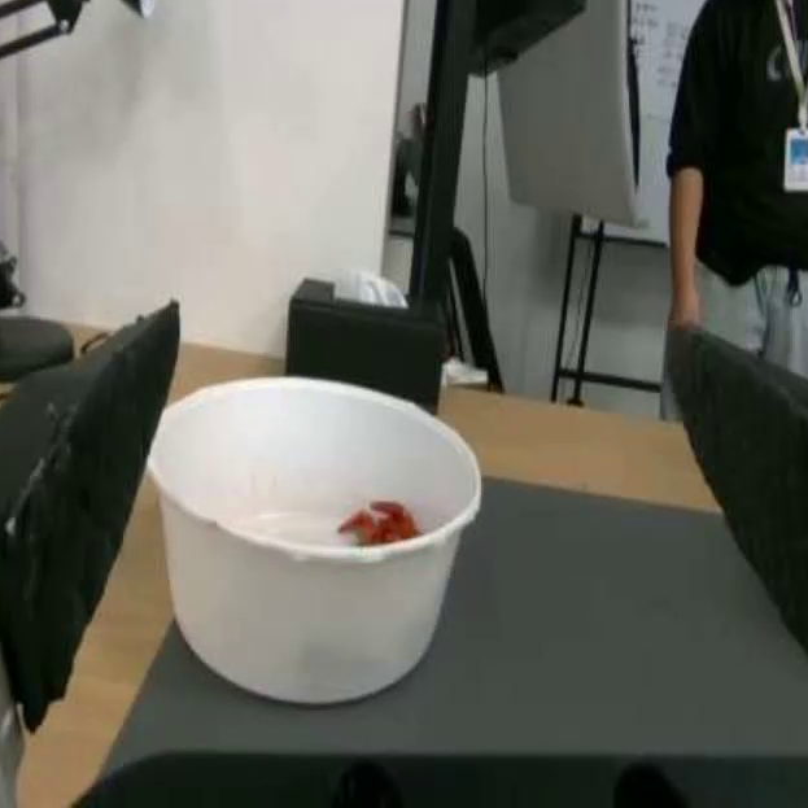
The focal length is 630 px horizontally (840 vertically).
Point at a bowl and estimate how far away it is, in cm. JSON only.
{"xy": [309, 617], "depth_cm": 36.6}
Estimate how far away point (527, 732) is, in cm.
38.5
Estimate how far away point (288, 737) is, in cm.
36.8
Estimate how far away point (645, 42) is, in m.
2.62
